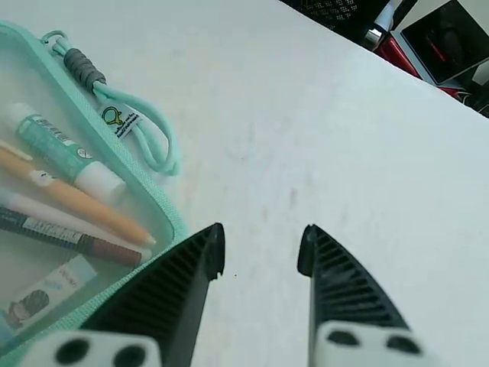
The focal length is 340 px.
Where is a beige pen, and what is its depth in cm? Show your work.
Position in the image: (14, 160)
Endpoints: (68, 207), (78, 190)
Size in the image = √((78 - 68)² + (207 - 190)²) = 20 px
Physical size ≈ 1.2 cm
Depth = focal length × physical size / size in the image = 340 × 1.2 / 20 = 20.4 cm
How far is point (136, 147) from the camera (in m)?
0.26
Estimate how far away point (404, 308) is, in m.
0.27
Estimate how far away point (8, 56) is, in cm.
25.9
